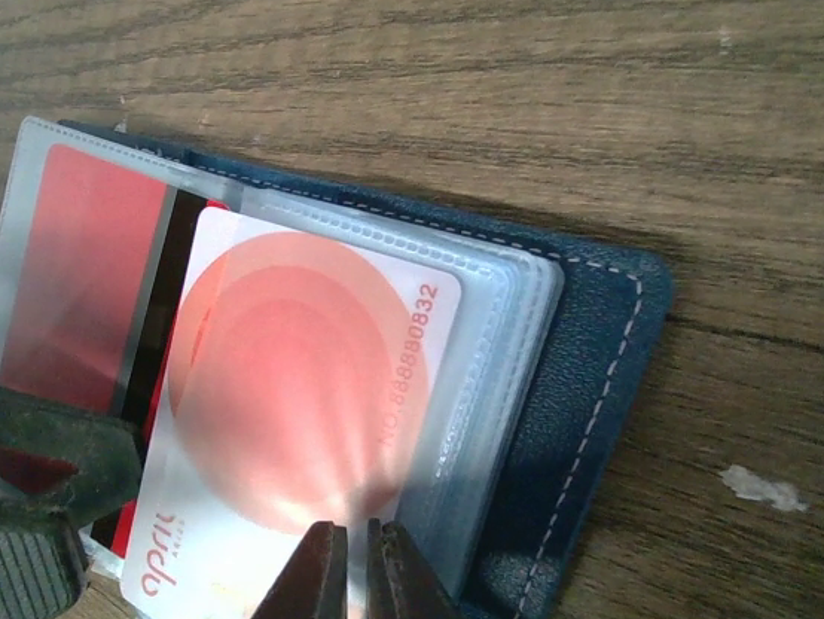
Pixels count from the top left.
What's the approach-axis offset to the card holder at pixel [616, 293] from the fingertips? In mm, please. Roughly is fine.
5mm
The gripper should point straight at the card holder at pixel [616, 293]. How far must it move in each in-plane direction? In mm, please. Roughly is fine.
36mm to the right / 44mm up
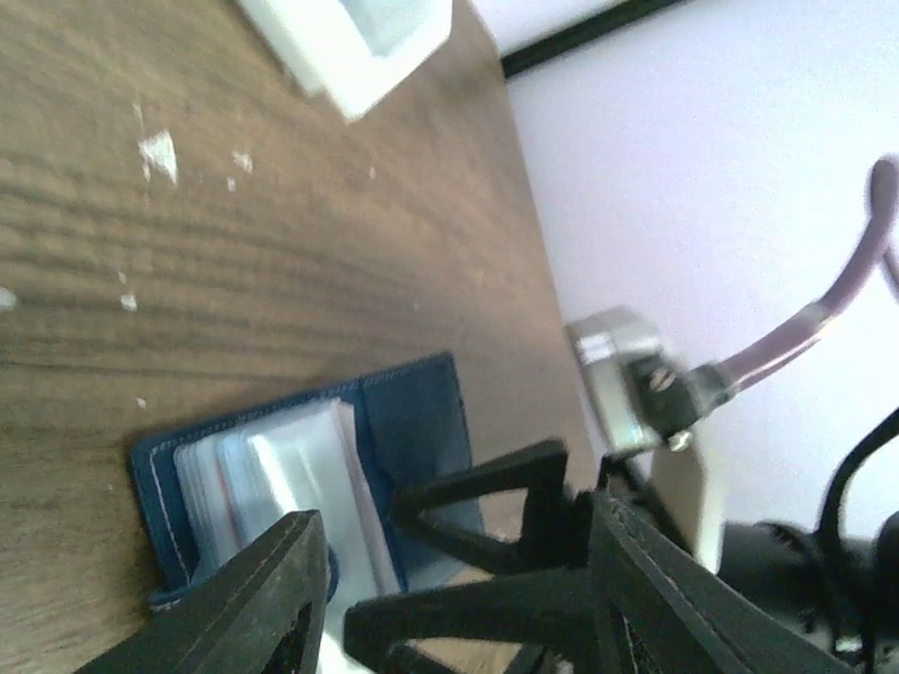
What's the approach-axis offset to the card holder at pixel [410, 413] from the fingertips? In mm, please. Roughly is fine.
157mm
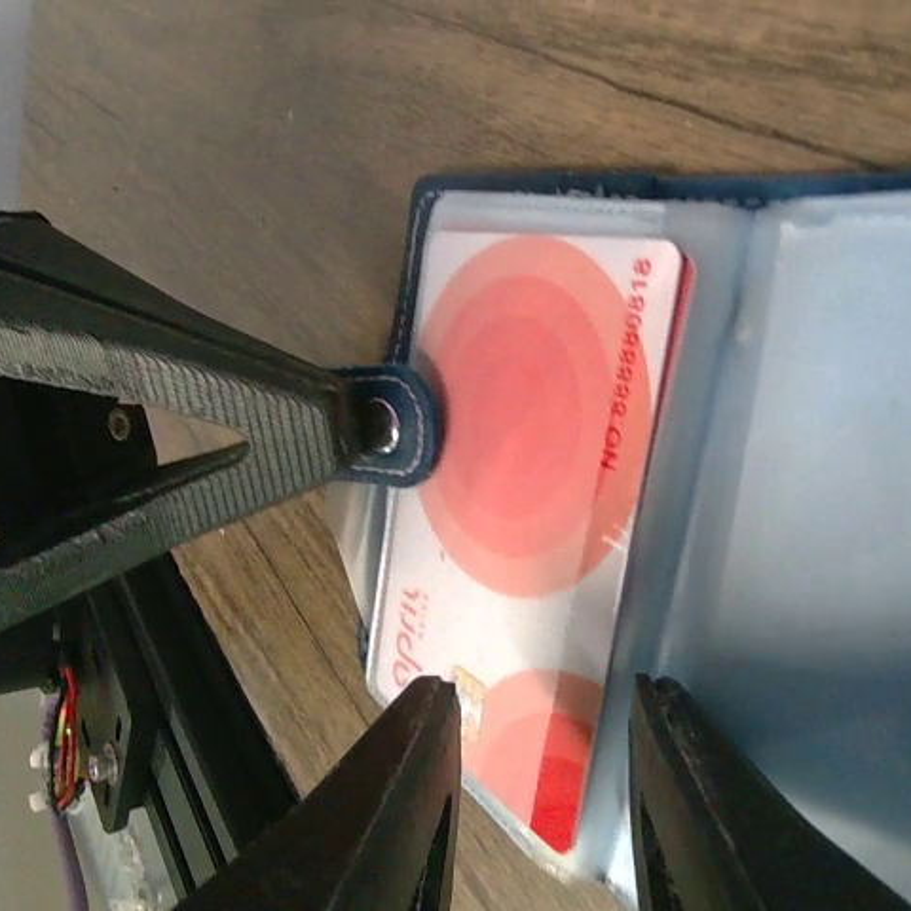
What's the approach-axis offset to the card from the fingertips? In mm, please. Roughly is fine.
32mm
